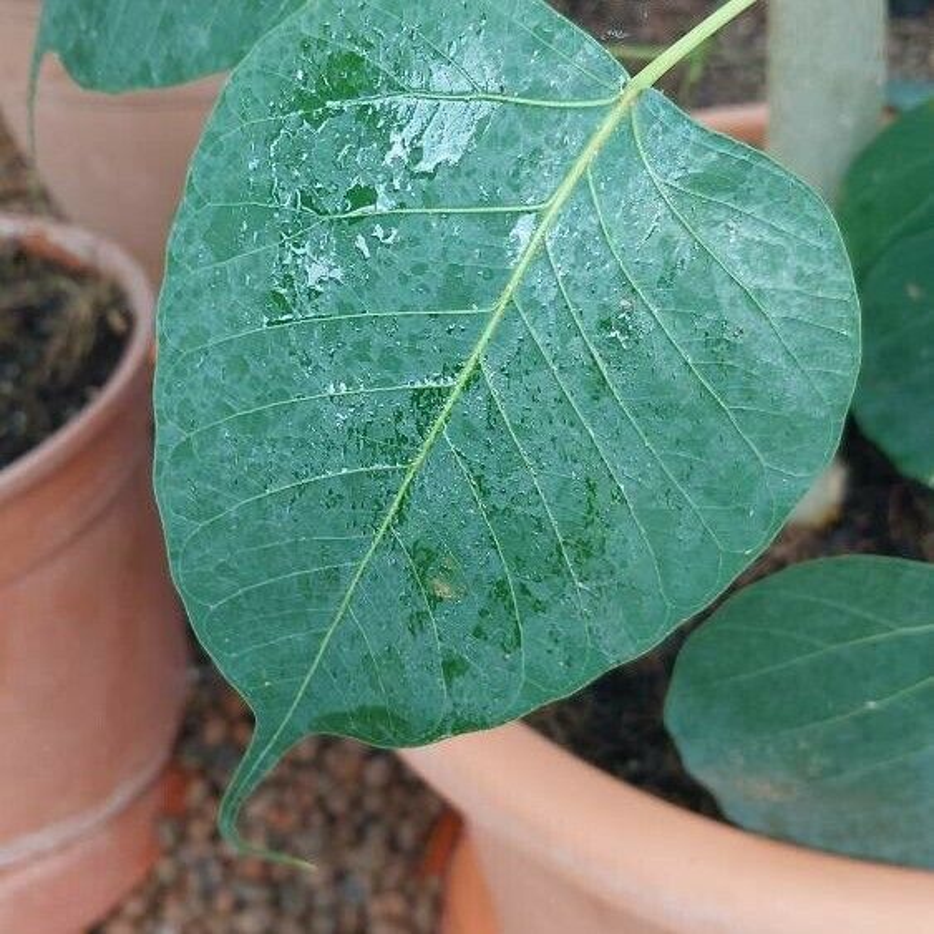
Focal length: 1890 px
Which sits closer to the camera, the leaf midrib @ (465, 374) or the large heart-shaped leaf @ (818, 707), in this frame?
the leaf midrib
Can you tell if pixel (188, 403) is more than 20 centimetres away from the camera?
yes
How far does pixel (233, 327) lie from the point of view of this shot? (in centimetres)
35.7 centimetres
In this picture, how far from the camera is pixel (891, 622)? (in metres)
0.433 metres
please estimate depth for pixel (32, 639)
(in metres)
0.610 metres
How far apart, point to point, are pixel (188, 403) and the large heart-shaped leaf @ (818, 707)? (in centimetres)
16.9 centimetres
